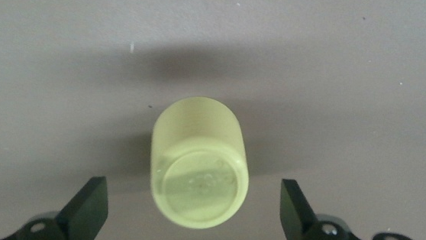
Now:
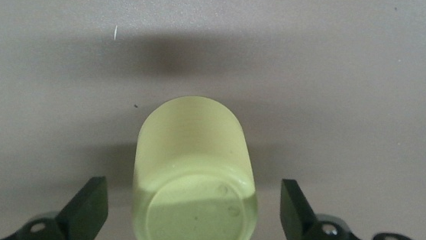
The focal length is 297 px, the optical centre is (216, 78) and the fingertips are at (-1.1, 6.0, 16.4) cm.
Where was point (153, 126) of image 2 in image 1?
[165, 120]
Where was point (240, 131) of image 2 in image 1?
[236, 124]
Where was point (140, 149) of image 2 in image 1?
[156, 138]
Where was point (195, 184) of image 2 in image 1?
[198, 160]
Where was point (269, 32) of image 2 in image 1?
[258, 42]
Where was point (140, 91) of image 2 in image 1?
[154, 94]
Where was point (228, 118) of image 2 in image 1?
[226, 113]
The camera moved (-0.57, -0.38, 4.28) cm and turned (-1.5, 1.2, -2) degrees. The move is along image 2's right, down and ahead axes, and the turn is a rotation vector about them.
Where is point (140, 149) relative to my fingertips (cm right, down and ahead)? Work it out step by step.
Match in image 1: (156, 138)
Lens distortion: small
Corrected for the turn = (156, 138) rotated by (1.5, -1.2, 2) degrees = (148, 128)
Shift in y = 128 - 149 = -21 px
Pixels from centre = 128 - 78 = 50 px
Depth = (focal length × move down - pixels from centre × move ahead) / shift = (297 × (-0.38) - 50 × 4.28) / (-21) = (-112.86 - 214) / (-21) = -326.86 / (-21) = 15.6 cm
Right of the camera = (x - centre x) × depth / focal length = (140 - 216) × 15.6 / 297 = -4.0 cm
Down from the camera = (y - centre y) × depth / focal length = (149 - 78) × 15.6 / 297 = 3.7 cm
Offset = (right, down, depth) - fingertips = (-4.0, 3.7, 15.6) - (-1.1, 6.0, 16.4) = (-2.9, -2.3, -0.8) cm
Between the fingers? no
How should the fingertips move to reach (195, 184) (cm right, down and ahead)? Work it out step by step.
Match in image 1: (198, 160)
Lens distortion: small
Corrected for the turn = (198, 160) rotated by (1.5, -1.2, 2) degrees = (189, 151)
Shift in y = 151 - 184 = -33 px
Pixels from centre = 151 - 78 = 73 px
Depth = (focal length × move down - pixels from centre × move ahead) / shift = (297 × (-0.38) - 73 × 4.28) / (-33) = (-112.86 - 312.44) / (-33) = -425.3 / (-33) = 12.9 cm
Right of the camera = (x - centre x) × depth / focal length = (195 - 216) × 12.9 / 297 = -0.9 cm
Down from the camera = (y - centre y) × depth / focal length = (184 - 78) × 12.9 / 297 = 4.6 cm
Offset = (right, down, depth) - fingertips = (-0.9, 4.6, 12.9) - (-1.1, 6.0, 16.4) = (0.2, -1.4, -3.5) cm
Between the fingers? maybe
